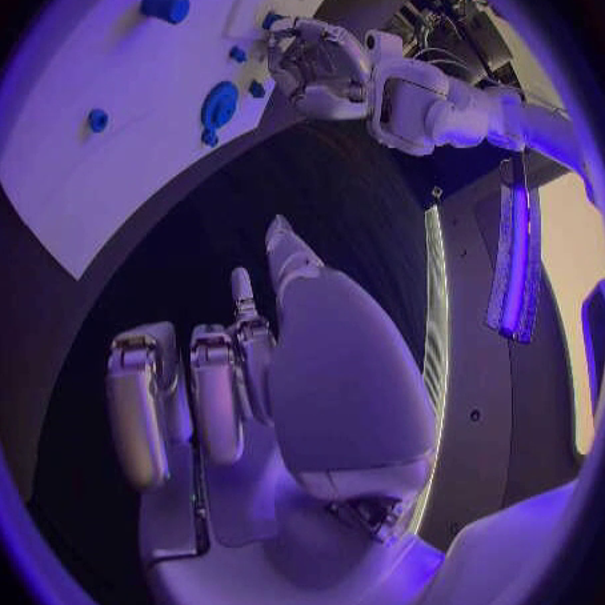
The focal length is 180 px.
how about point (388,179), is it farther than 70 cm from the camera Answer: yes
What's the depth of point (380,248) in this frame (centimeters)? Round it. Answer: 121 cm
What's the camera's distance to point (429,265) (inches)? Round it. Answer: 72 in
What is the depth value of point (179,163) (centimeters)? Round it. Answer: 19 cm
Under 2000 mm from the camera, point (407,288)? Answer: yes
